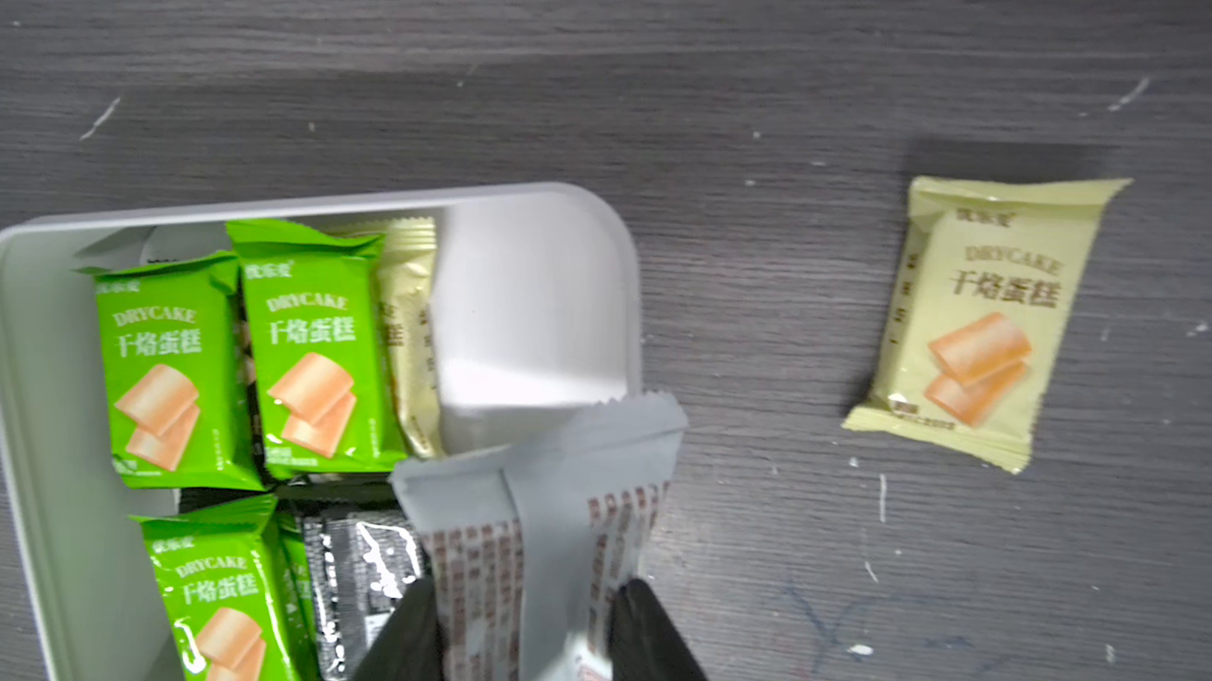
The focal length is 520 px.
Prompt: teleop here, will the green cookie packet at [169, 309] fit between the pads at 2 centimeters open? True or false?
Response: false

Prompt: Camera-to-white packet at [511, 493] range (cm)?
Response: approximately 7.3 centimeters

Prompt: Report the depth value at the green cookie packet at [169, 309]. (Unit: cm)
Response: approximately 16.5 centimeters

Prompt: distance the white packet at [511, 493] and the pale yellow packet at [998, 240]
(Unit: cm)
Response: approximately 16.4 centimeters

